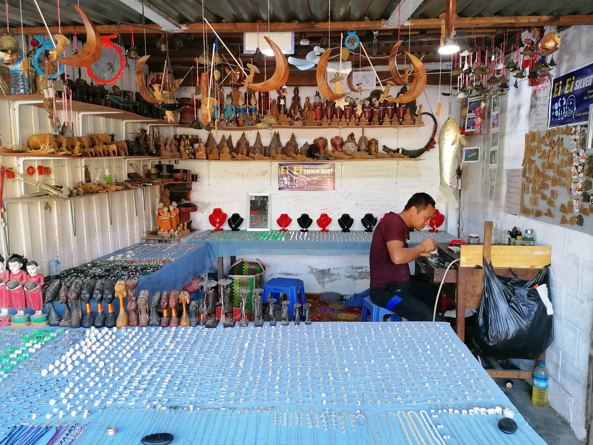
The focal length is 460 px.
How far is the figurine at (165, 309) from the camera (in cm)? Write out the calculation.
Opposite edges: (165, 290), (164, 327)
Physical size ≈ 17.1 cm
Size in pixels = √((165 - 164)² + (327 - 290)²) = 37 px
Depth = focal length · physical size / size in pixels = 460 · 17.1 / 37 = 212.6 cm
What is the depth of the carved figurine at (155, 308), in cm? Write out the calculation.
Opposite edges: (157, 290), (155, 326)
Physical size ≈ 16.0 cm
Size in pixels = √((157 - 155)² + (326 - 290)²) = 36 px
Depth = focal length · physical size / size in pixels = 460 · 16.0 / 36 = 204.4 cm
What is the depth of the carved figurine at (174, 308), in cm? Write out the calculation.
Opposite edges: (173, 290), (174, 327)
Physical size ≈ 16.5 cm
Size in pixels = √((174 - 173)² + (327 - 290)²) = 37 px
Depth = focal length · physical size / size in pixels = 460 · 16.5 / 37 = 205.1 cm
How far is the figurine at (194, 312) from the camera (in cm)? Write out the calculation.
Opposite edges: (194, 300), (193, 326)
Physical size ≈ 12.4 cm
Size in pixels = √((194 - 193)² + (326 - 300)²) = 26 px
Depth = focal length · physical size / size in pixels = 460 · 12.4 / 26 = 219.4 cm
